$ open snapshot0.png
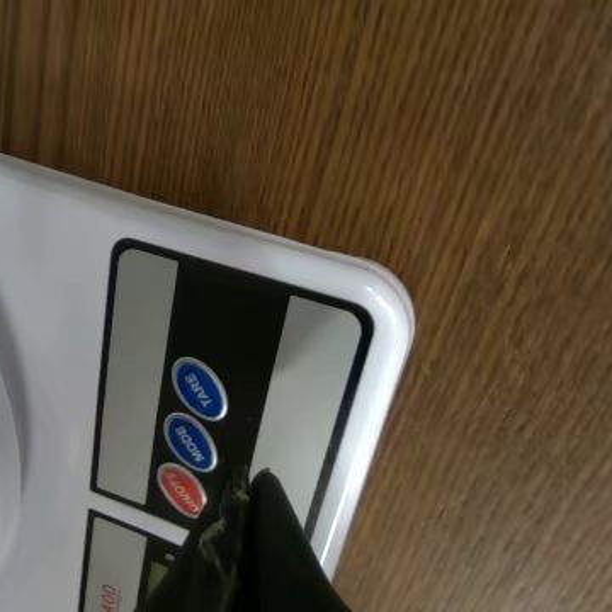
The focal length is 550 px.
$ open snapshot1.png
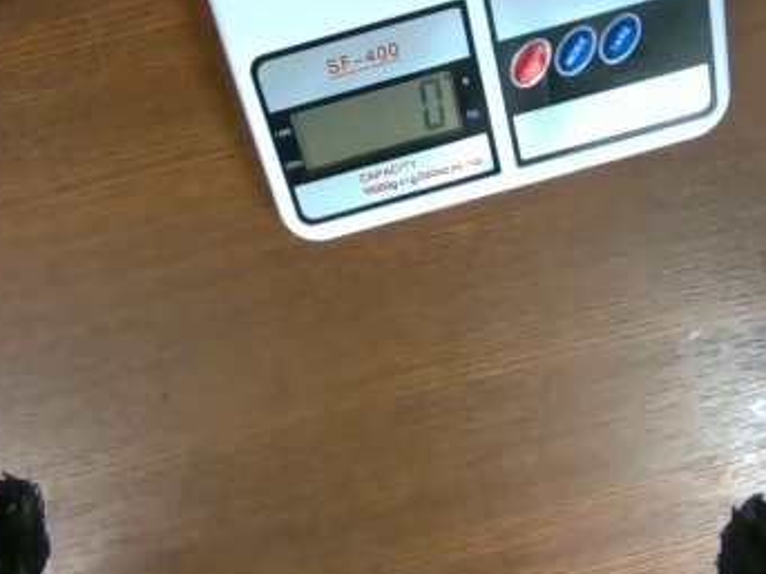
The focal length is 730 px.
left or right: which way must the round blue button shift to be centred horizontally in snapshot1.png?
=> left
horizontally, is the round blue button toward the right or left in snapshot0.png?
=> left
